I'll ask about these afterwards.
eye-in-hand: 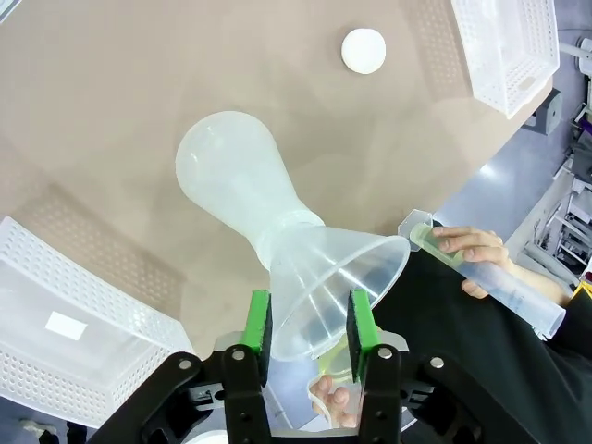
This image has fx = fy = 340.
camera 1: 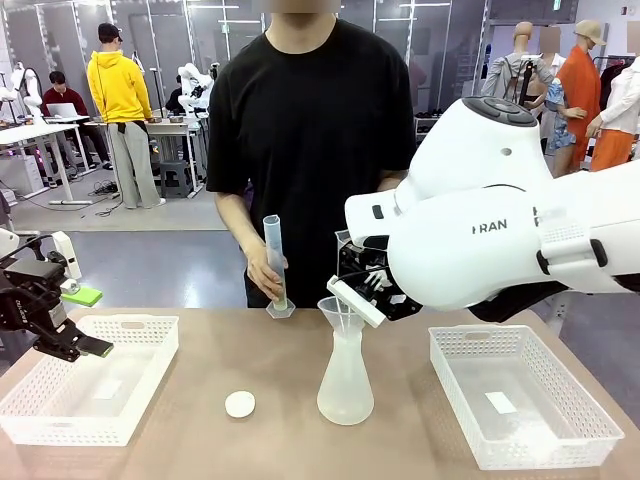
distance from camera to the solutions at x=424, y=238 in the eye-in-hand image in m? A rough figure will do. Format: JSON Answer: {"estimate_m": 0.44}
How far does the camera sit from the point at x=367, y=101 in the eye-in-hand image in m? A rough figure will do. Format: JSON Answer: {"estimate_m": 0.38}
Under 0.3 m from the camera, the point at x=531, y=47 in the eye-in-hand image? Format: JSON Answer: {"estimate": false}
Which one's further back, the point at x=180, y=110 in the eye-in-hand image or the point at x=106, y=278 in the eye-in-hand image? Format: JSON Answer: {"estimate": "point at x=106, y=278 in the eye-in-hand image"}
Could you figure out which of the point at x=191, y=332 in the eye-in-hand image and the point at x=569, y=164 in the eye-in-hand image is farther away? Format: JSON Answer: {"estimate": "point at x=569, y=164 in the eye-in-hand image"}
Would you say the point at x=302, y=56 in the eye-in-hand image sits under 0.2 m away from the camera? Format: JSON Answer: {"estimate": false}
